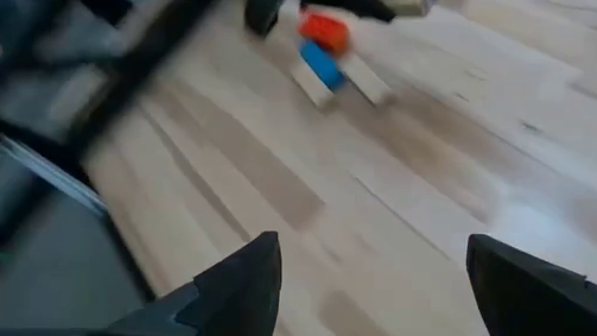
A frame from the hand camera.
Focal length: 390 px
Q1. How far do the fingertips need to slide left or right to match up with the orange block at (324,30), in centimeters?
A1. left by 3.6

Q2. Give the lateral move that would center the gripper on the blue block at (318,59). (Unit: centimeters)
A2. left by 4.3

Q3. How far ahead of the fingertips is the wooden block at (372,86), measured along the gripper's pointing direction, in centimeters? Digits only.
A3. 37.5

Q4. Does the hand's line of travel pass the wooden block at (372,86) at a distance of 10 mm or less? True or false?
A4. False.

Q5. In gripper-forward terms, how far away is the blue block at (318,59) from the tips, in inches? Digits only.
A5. 16.4

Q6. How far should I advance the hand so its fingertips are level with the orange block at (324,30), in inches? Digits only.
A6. 17.0

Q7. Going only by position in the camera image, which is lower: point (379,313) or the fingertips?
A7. Point (379,313).

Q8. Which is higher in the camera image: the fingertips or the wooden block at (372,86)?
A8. The wooden block at (372,86).

